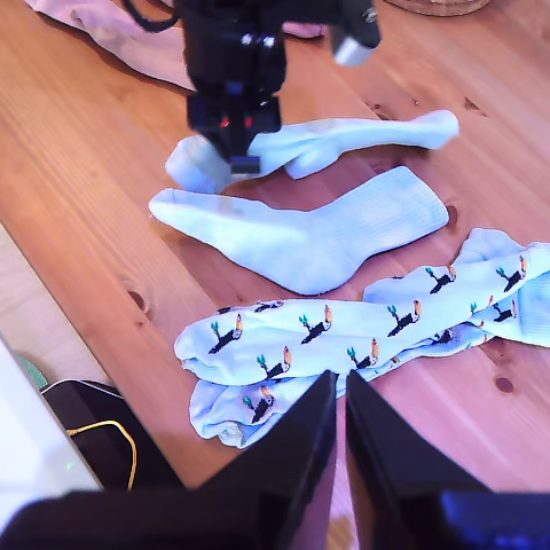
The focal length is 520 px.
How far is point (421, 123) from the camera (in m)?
0.451
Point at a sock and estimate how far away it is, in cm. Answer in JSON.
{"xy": [313, 251], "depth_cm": 38.9}
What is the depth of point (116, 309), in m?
0.375
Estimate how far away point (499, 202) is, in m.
0.465
